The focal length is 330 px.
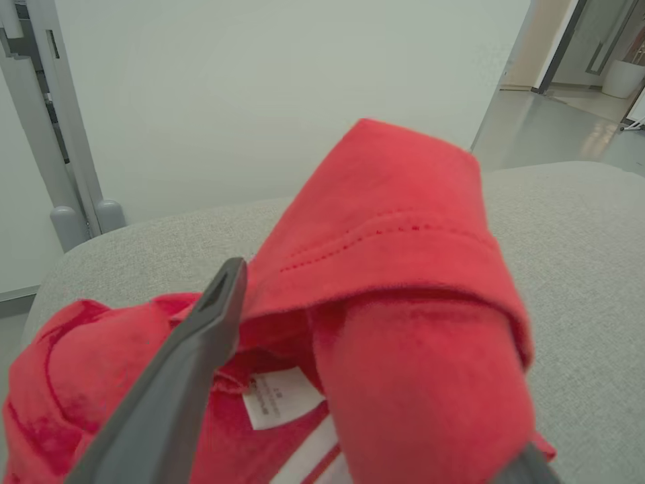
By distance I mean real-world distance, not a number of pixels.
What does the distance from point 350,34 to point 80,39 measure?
0.456 meters

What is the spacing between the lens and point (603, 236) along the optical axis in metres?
0.435

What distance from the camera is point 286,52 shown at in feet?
2.001

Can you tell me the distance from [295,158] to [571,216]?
1.692ft

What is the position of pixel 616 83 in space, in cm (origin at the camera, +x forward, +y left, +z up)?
(340.2, -294.9, 158.7)

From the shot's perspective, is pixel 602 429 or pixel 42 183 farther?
pixel 42 183

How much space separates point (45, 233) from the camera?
0.565 m

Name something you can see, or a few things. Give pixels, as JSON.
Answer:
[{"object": "plain red garment", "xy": [407, 221]}]

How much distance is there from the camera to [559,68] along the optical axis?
131.19 inches

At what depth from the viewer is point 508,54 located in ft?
2.808

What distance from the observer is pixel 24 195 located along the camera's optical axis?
20.41 inches

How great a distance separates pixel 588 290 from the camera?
0.339 meters

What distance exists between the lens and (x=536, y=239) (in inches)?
15.90

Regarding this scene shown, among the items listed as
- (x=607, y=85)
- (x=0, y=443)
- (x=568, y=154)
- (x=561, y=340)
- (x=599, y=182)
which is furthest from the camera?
(x=607, y=85)

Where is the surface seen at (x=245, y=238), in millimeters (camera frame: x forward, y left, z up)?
(350, 83, 4)

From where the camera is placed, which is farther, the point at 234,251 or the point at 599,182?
the point at 599,182

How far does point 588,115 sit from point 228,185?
3.485 metres

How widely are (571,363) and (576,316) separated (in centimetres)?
6.2
